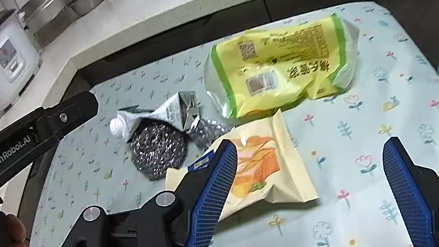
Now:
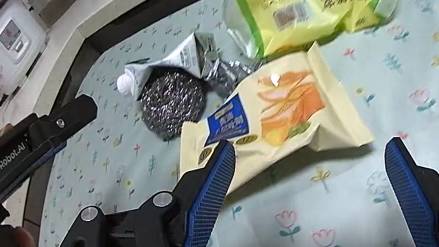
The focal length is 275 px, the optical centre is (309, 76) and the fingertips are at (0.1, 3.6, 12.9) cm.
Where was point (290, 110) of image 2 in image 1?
[253, 169]
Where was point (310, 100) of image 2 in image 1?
[269, 163]
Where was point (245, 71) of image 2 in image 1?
[219, 130]
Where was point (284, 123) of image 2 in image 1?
[248, 180]
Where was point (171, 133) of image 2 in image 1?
[157, 175]
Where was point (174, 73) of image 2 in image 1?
[160, 125]
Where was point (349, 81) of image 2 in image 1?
[305, 145]
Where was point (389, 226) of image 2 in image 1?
out of view
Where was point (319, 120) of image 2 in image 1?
[274, 181]
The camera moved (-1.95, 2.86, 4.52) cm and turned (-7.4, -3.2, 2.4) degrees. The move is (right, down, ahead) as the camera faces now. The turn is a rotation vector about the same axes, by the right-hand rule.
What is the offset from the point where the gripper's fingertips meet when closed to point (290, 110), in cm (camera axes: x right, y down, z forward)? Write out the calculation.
In image 1: (253, 169)
Lens distortion: too large to triangulate
Estimated depth ≈ 19.1 cm
Right of the camera = (x − centre x) × depth ÷ focal length = (290 − 309) × 19.1 ÷ 275 = -1.3 cm
Down from the camera = (y − centre y) × depth ÷ focal length = (110 − 76) × 19.1 ÷ 275 = 2.4 cm
Offset = (right, down, depth) − fingertips = (-1.3, 2.4, 19.1) − (0.1, 3.6, 12.9) = (-1.4, -1.2, 6.2) cm
If I closed now, would that point be between the fingertips? no
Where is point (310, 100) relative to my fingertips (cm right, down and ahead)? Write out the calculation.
In image 1: (269, 163)
Lens distortion: too large to triangulate
Estimated depth ≈ 18.4 cm
Right of the camera = (x − centre x) × depth ÷ focal length = (310 − 309) × 18.4 ÷ 275 = 0.1 cm
Down from the camera = (y − centre y) × depth ÷ focal length = (100 − 76) × 18.4 ÷ 275 = 1.6 cm
Offset = (right, down, depth) − fingertips = (0.1, 1.6, 18.4) − (0.1, 3.6, 12.9) = (0.0, -2.0, 5.5) cm
If I closed now, would that point be between the fingertips? no
